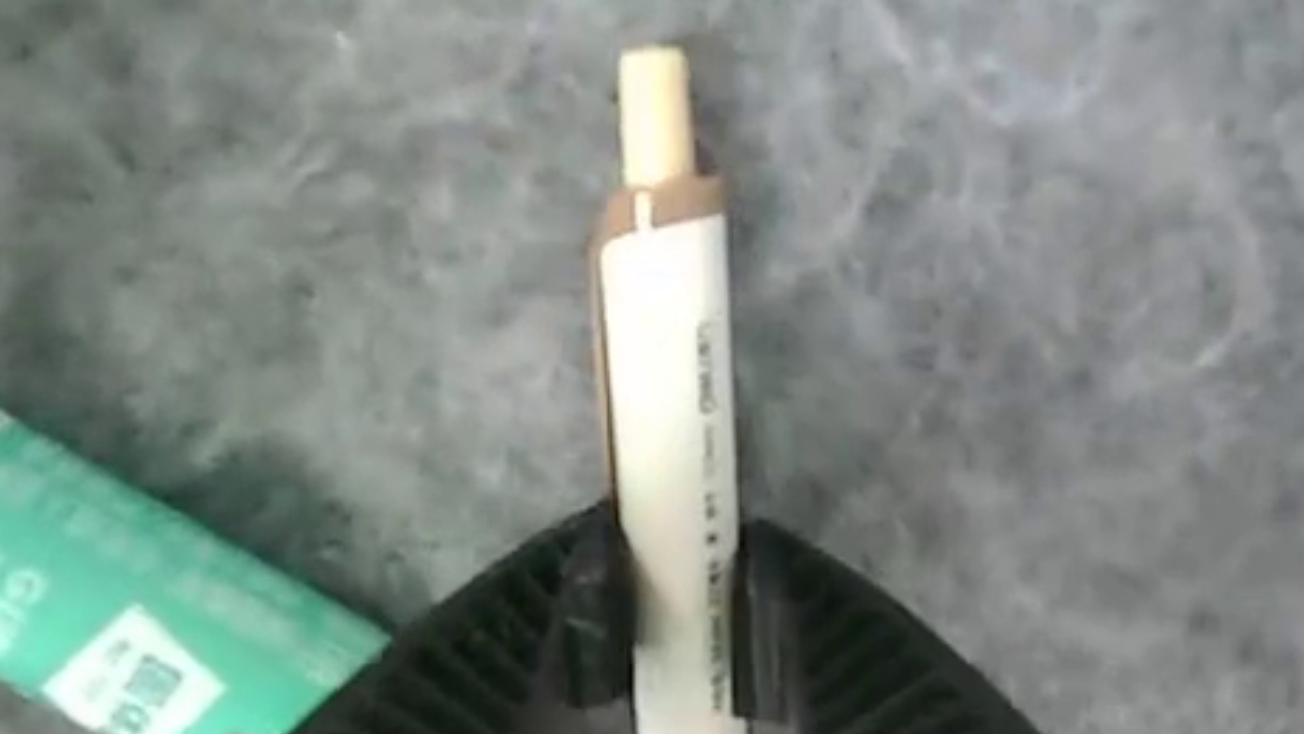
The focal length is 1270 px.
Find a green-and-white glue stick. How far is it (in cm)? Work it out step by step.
Location: (80, 575)
Endpoints: (0, 680), (117, 478)
Span in the image = sqrt((117 - 0)**2 + (680 - 478)**2) = 233 px
Real span ~ 2.2 cm
Depth = focal length * real span / span in the image = 1270 * 2.2 / 233 = 12.0 cm
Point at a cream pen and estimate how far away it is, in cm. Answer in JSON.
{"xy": [675, 459], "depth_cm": 12.3}
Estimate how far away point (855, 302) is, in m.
0.130
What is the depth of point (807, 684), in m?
0.107
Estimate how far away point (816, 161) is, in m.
0.125
